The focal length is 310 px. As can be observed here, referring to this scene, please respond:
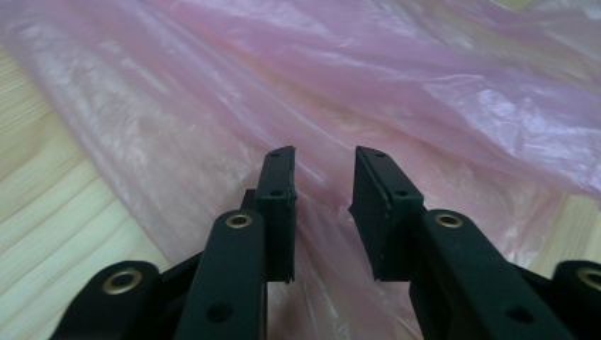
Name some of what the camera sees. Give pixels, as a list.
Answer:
- film [396, 91]

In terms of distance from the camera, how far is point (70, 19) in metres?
0.15

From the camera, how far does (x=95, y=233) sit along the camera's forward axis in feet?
0.40

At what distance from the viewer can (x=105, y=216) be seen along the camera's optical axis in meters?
0.13

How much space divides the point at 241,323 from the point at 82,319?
0.03 m

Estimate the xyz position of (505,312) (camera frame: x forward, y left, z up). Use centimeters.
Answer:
(4.9, -3.3, -2.3)

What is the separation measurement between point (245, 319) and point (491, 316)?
3.9 cm

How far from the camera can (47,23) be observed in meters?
0.15

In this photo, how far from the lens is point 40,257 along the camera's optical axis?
0.379ft

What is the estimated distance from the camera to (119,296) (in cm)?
5.3

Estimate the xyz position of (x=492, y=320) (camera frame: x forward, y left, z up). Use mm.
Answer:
(48, -30, -24)

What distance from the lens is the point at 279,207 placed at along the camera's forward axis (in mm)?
80

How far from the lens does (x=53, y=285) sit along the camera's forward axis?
0.11m
